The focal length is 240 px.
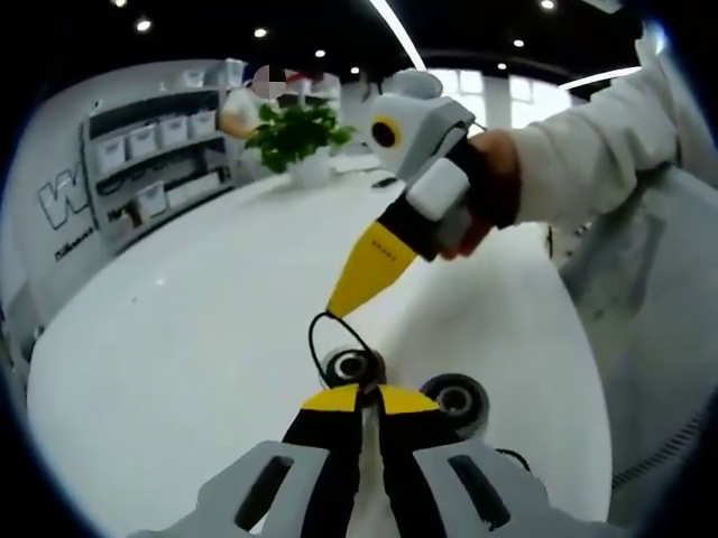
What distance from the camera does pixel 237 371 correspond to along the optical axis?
156mm

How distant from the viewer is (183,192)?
1.737 meters

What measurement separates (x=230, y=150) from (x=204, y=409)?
2537mm

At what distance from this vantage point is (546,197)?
0.447ft

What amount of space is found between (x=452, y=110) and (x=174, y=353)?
0.315m

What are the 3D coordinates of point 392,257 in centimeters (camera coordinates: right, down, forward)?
(1.3, -0.9, 11.2)

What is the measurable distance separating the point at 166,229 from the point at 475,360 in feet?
3.205

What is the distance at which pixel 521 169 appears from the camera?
13.3 cm

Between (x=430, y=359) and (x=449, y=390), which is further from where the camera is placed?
(x=430, y=359)

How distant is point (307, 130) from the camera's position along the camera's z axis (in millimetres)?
606

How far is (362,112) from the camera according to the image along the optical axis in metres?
4.120

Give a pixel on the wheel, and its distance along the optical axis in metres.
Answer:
(350, 365), 0.136 metres

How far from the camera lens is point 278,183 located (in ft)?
3.003

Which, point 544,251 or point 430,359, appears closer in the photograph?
point 430,359

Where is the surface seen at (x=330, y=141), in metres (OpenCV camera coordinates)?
(-0.112, -0.428, 0.673)

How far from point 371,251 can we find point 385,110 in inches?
4.60

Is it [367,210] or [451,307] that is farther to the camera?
[367,210]

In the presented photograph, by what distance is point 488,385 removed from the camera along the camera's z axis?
0.131 meters
